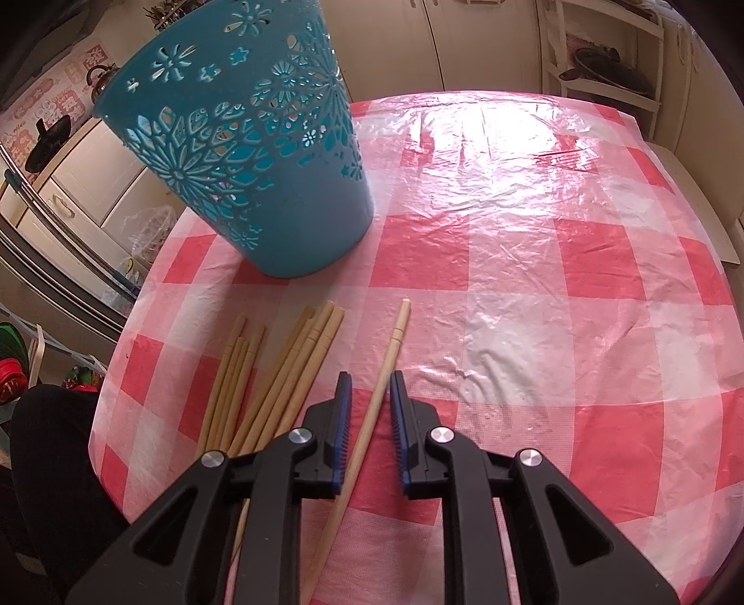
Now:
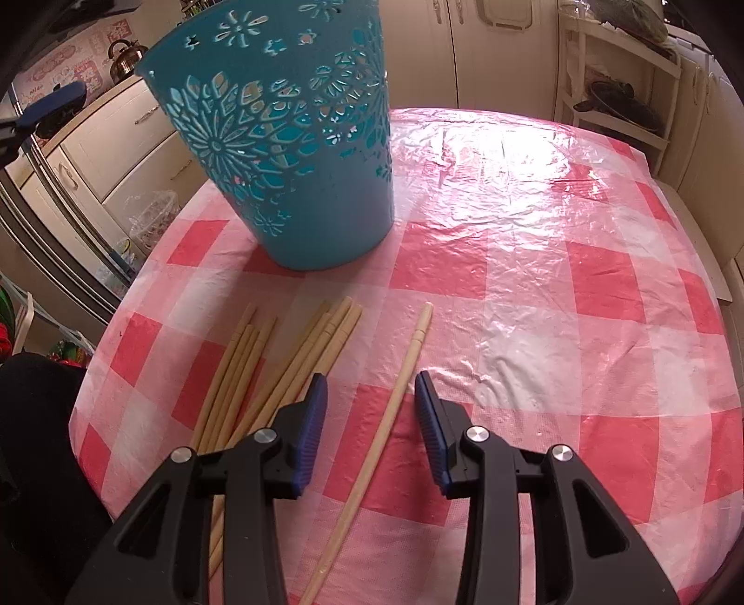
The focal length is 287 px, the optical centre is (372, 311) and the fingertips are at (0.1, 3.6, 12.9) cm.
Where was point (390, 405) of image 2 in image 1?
[371, 407]
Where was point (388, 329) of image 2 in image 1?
[369, 330]
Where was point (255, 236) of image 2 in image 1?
[237, 250]
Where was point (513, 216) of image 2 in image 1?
[496, 198]
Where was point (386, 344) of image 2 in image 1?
[368, 345]
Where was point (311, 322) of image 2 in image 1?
[295, 329]
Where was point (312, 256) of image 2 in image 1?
[292, 263]
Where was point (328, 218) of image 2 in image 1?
[298, 226]
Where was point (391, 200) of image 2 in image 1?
[366, 196]
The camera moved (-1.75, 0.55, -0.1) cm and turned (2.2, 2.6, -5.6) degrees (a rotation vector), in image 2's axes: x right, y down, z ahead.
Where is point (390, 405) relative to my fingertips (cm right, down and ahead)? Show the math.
In image 1: (371, 407)
Lens distortion: small
Corrected for the turn = (371, 407) rotated by (-2.2, -2.6, 5.6) degrees = (348, 418)
Disparity in x = 348 - 390 = -42 px
Pixels from centre = 348 - 372 = -24 px
Depth = (focal length · move right - pixels from centre · move ahead) / disparity = (287 · (-1.75) - (-24) · (-0.1)) / (-42) = (-502.25 - 2.4) / (-42) = -504.65 / (-42) = 12.0 cm
Right of the camera ≈ 0.8 cm
Down from the camera ≈ 4.1 cm
From the fingertips = (right, down, depth) - fingertips = (0.8, 4.1, 12.0) - (0.1, 3.6, 12.9) = (0.7, 0.5, -0.9) cm
Between the fingers? yes
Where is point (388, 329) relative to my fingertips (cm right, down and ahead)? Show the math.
In image 1: (369, 330)
Lens distortion: small
Corrected for the turn = (369, 330) rotated by (-2.2, -2.6, 5.6) degrees = (354, 340)
Disparity in x = 354 - 388 = -34 px
Pixels from centre = 354 - 372 = -18 px
Depth = (focal length · move right - pixels from centre · move ahead) / disparity = (287 · (-1.75) - (-18) · (-0.1)) / (-34) = (-502.25 - 1.8) / (-34) = -504.05 / (-34) = 14.8 cm
Right of the camera = (x - centre x) · depth / focal length = (388 - 372) · 14.8 / 287 = 0.8 cm
Down from the camera = (y - centre y) · depth / focal length = (329 - 311) · 14.8 / 287 = 0.9 cm
From the fingertips = (right, down, depth) - fingertips = (0.8, 0.9, 14.8) - (0.1, 3.6, 12.9) = (0.7, -2.7, 1.9) cm
Between the fingers? no
